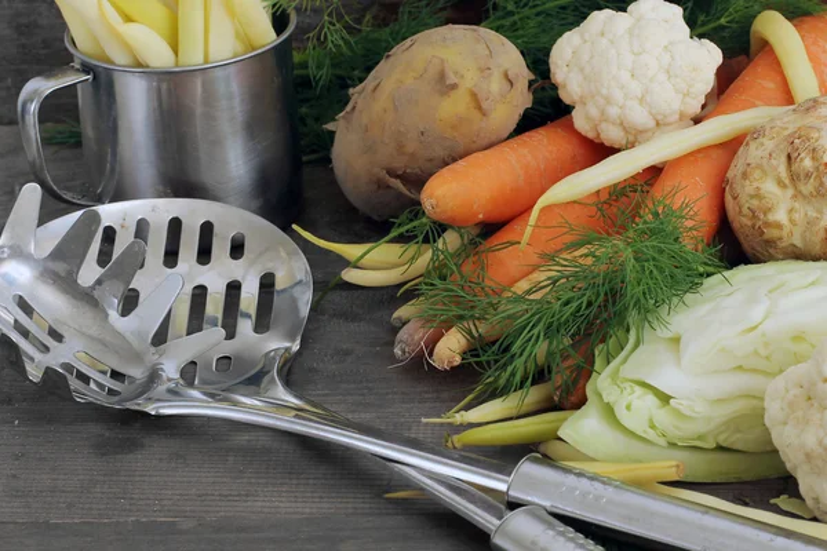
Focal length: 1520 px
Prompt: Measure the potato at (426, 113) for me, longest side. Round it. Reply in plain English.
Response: Best guess, 0.09 metres.

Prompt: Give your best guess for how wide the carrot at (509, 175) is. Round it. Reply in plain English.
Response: Probably around 0.03 metres.

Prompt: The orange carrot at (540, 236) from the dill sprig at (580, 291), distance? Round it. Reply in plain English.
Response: It comes to 0.06 metres.

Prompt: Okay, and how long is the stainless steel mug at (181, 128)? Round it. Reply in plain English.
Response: Around 0.12 metres long.

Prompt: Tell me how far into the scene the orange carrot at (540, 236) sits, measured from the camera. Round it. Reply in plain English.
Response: Estimated at 0.62 metres.

